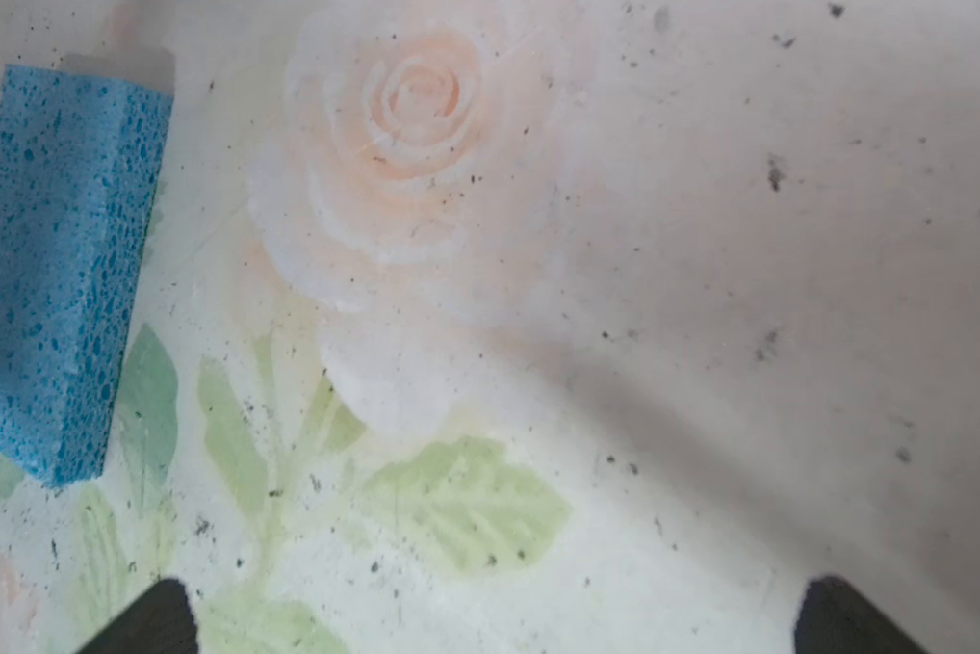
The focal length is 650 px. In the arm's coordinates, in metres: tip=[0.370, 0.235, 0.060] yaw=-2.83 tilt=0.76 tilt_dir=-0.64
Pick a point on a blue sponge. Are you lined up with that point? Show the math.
Blue sponge: at (81, 129)
Spot straight below the gripper: (600, 529)
Error right in the image ≈ -0.162 m
Error up in the image ≈ 0.100 m
Image right, in the arm's axes = (cos(yaw), sin(yaw)) = (cos(-2.83), sin(-2.83)) = (-0.952, -0.307)
Image up, in the arm's axes = (-sin(yaw), cos(yaw)) = (0.307, -0.952)
Move = error right × image right + error up × image up = -0.162 × (-0.952, -0.307) + 0.100 × (0.307, -0.952) = (0.185, -0.045) m
Target = tip + move = (0.370, 0.235) + (0.185, -0.045) = (0.555, 0.190) m
Length of the move = √(0.185² + (-0.045)²) = 0.190 m
Lined up (within 0.02 m)? 0.190 ≥ 0.02, so no
